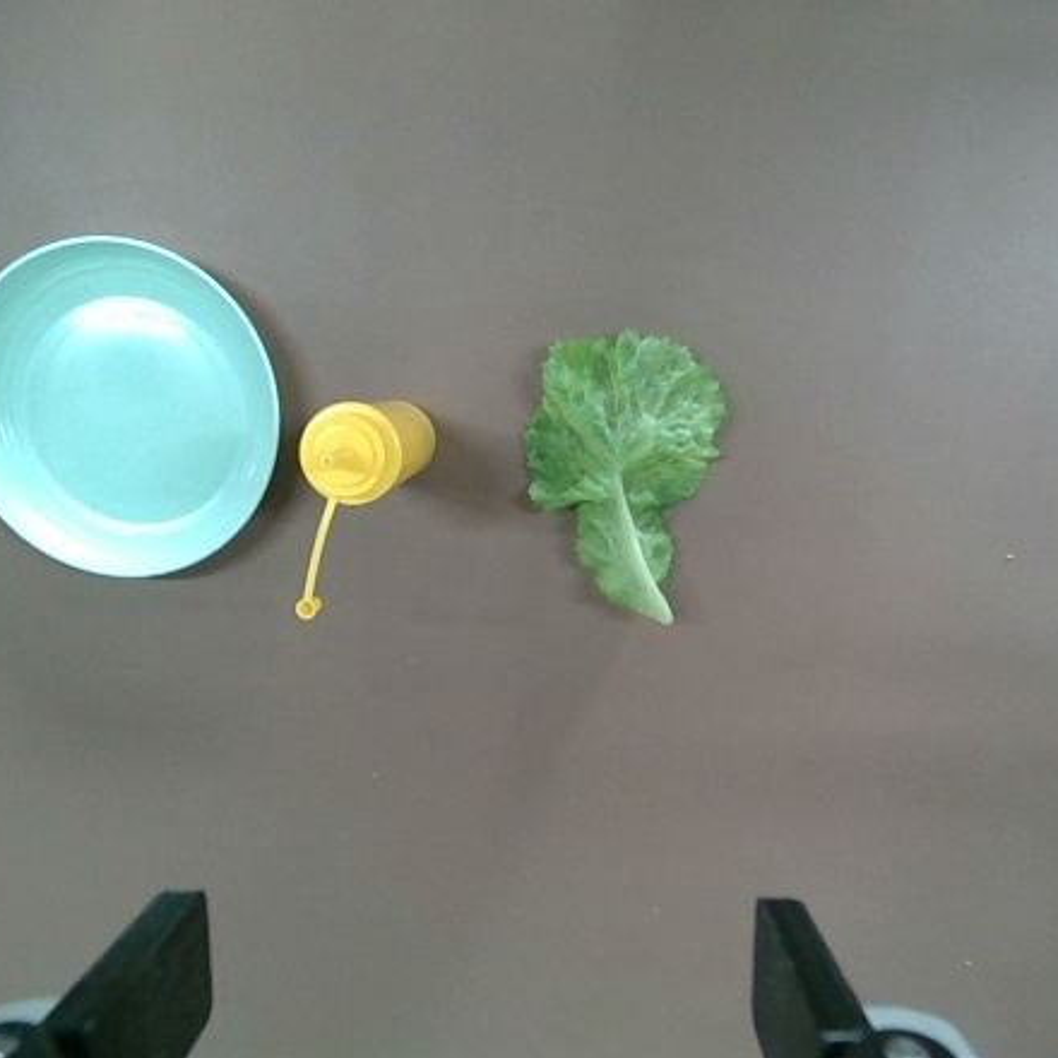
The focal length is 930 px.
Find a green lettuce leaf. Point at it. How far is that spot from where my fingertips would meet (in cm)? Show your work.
Where the fingertips would meet: pixel (490, 919), depth ≈ 16.4 cm
Green lettuce leaf: pixel (633, 409), depth ≈ 54.8 cm
Forward = object depth - fingertip depth = 54.8 - 16.4 = 38.4 cm
Right of the fingertips ≈ 5.9 cm
Down from the fingertips ≈ -16.0 cm
Straight-line distance = √(forward² + right² + down²) = √(38.4² + 5.9² + (-16.0)²) = 42.0 cm
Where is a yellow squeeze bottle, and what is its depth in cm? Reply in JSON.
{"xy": [361, 450], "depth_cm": 42.1}
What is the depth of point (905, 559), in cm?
57.6
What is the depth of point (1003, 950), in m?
0.628
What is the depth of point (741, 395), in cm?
55.9
